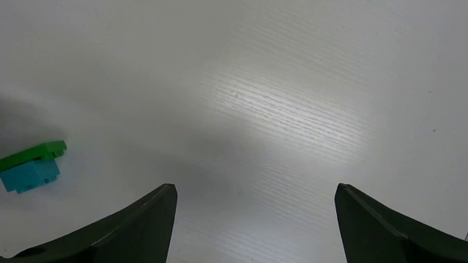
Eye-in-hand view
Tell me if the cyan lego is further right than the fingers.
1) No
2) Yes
1
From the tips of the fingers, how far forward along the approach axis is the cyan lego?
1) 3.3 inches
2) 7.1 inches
1
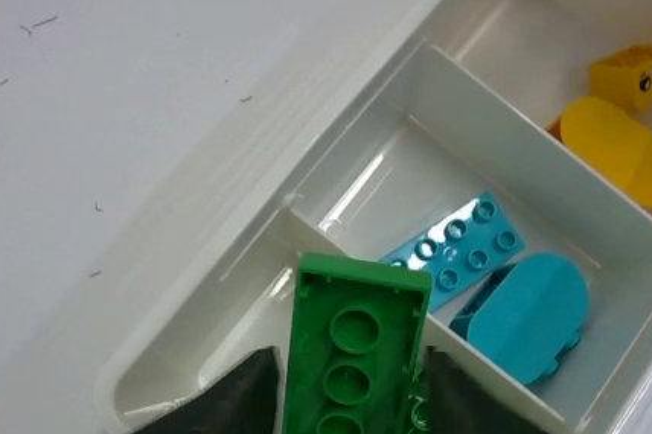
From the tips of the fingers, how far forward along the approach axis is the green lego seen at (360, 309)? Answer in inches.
0.4 inches
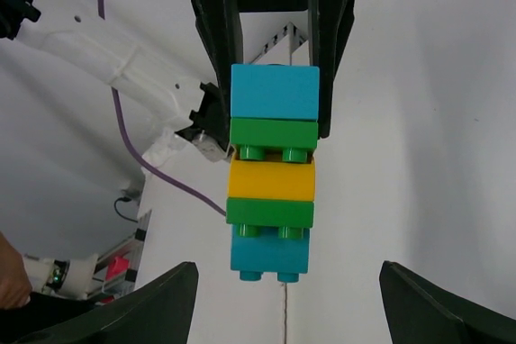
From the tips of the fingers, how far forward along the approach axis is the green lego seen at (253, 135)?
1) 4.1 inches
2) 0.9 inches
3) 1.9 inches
2
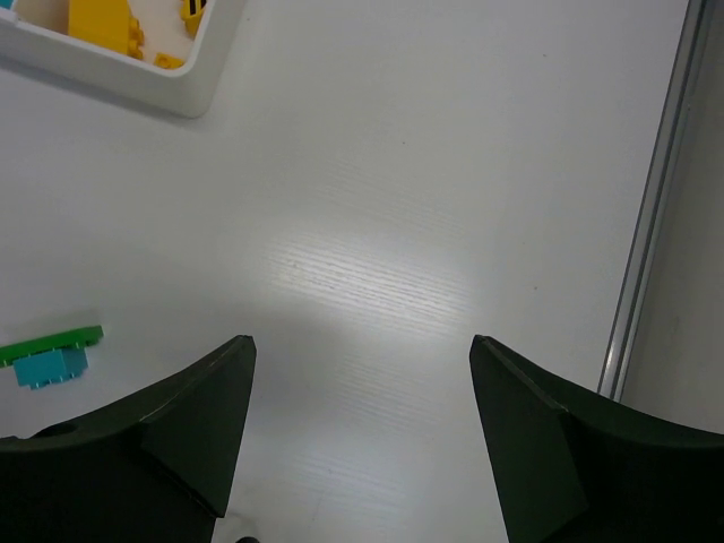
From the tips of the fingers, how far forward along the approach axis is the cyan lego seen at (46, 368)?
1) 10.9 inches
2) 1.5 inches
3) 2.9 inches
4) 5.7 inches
3
